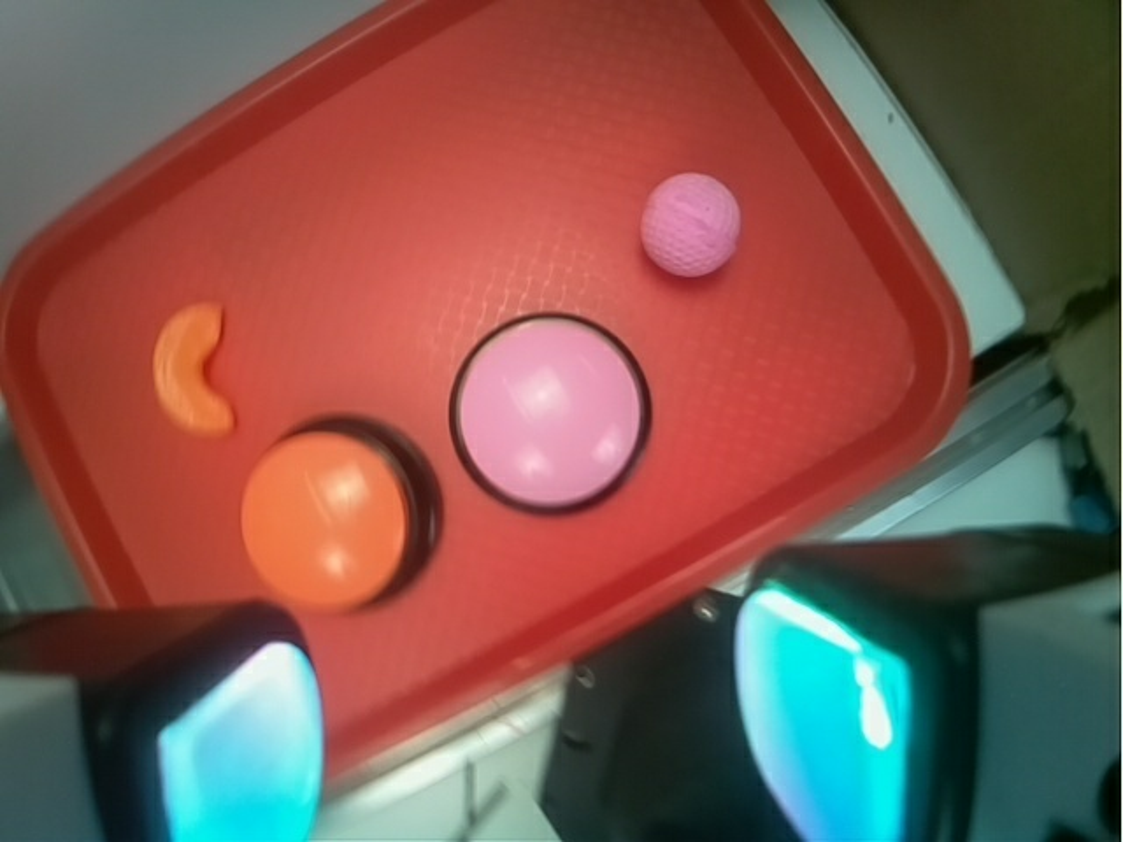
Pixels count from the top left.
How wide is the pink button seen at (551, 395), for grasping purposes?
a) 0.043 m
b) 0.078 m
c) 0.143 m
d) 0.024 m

b)

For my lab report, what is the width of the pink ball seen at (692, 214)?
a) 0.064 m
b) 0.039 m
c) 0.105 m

b)

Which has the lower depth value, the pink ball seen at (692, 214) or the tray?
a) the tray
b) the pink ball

b)

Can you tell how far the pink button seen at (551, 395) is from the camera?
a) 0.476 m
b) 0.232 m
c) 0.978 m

b)

